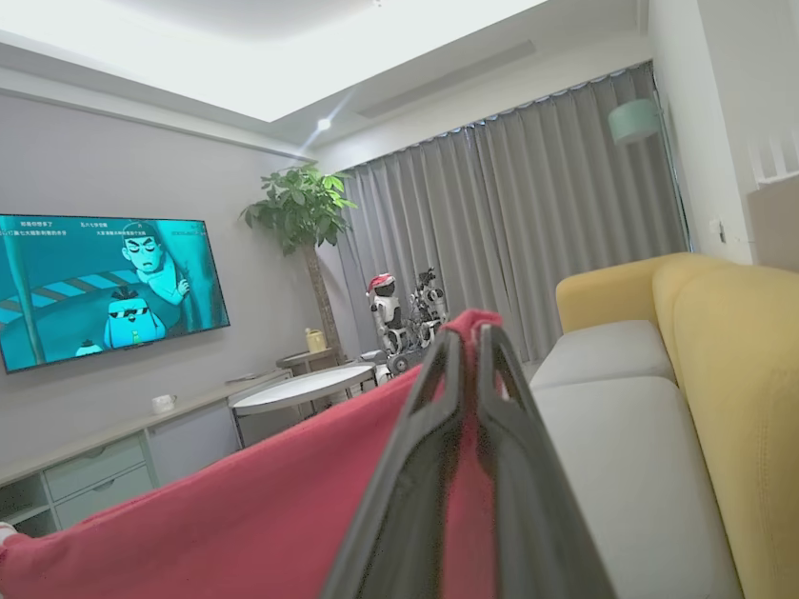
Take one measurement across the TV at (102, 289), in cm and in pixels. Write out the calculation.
Actual span ~ 72.5 cm
Opposite edges: (87, 216), (115, 350)
Span in the image = sqrt((115 - 87)**2 + (350 - 216)**2) = 137 px
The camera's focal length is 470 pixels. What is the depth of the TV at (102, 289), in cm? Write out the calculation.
Distance from the camera = focal length * actual span / span in the image = 470 * 72.5 / 137 = 248.7 cm
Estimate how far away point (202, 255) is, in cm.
305.2
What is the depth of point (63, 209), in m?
2.418
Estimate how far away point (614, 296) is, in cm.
289.6
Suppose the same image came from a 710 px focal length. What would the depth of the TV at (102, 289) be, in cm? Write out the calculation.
Distance from the camera = focal length * actual span / span in the image = 710 * 72.5 / 137 = 375.7 cm
